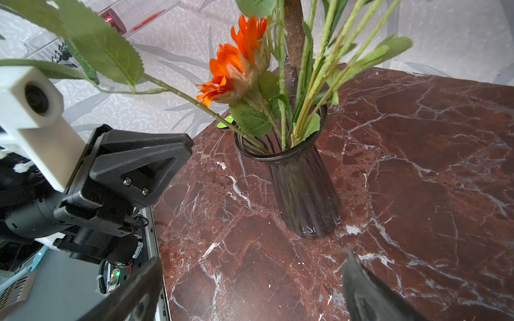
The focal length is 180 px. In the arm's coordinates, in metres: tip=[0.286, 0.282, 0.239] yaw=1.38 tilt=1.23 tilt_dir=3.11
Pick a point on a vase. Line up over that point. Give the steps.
Vase: at (306, 194)
Going straight down, the gripper lands at: (318, 310)
Error right in the picture ≈ 0.027 m (measured in the arm's xy plane; from this camera angle, the point appears left of the landing spot)
Error up in the picture ≈ 0.095 m
Picture right, in the arm's axes = (cos(yaw), sin(yaw)) = (cos(1.38), sin(1.38)) = (0.190, 0.982)
Picture up, in the arm's axes = (-sin(yaw), cos(yaw)) = (-0.982, 0.190)
Move = error right * picture right + error up * picture up = 0.027 * (0.190, 0.982) + 0.095 * (-0.982, 0.190) = (-0.088, 0.045) m
New position = tip + move = (0.286, 0.282) + (-0.088, 0.045) = (0.198, 0.327) m
Distance to move = sqrt((-0.088)^2 + 0.045^2) = 0.099 m
Already lined up (within 0.02 m)? 0.099 >= 0.02, so no
